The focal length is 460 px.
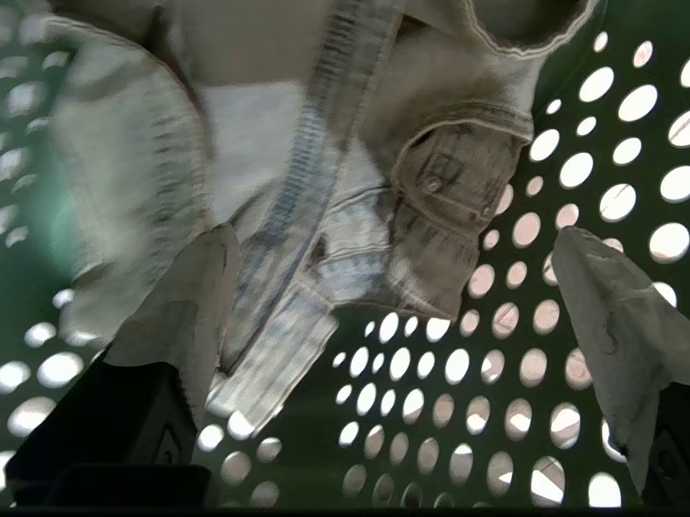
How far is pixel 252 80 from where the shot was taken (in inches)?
8.65

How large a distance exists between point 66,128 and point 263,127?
9.2cm

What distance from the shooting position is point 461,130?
0.750ft

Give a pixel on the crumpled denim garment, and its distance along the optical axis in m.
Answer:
(328, 180), 0.236 m

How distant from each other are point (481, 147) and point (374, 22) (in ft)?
0.256

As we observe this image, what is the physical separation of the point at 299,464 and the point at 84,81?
0.235 meters

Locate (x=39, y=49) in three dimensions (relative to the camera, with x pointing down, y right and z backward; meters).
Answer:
(-0.084, -0.123, -0.191)

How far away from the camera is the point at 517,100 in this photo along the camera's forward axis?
0.226 m

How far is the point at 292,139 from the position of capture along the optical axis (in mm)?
233

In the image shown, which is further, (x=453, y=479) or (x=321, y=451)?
(x=321, y=451)

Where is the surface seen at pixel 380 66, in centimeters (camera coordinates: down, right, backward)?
(-8.8, 1.6, -21.4)

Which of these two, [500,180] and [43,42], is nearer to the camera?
[43,42]

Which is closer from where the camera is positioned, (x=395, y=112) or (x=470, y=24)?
(x=470, y=24)

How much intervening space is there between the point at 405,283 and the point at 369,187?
0.206 feet

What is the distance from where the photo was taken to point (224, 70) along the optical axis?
217mm

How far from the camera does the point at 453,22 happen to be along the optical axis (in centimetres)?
20.3

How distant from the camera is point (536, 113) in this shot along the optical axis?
23.0cm

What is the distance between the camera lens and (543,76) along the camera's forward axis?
0.717 feet
